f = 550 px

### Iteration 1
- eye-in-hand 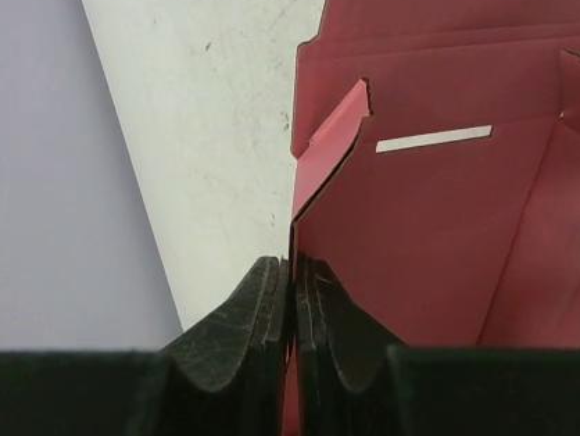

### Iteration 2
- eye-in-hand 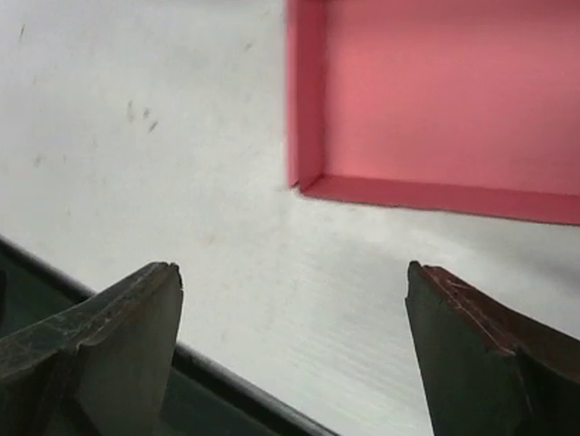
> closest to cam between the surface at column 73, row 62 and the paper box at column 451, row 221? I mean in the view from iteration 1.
the paper box at column 451, row 221
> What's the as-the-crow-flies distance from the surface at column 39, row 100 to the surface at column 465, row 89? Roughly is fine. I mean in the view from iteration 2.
250 mm
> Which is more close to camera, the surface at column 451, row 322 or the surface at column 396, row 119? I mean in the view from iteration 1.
the surface at column 396, row 119
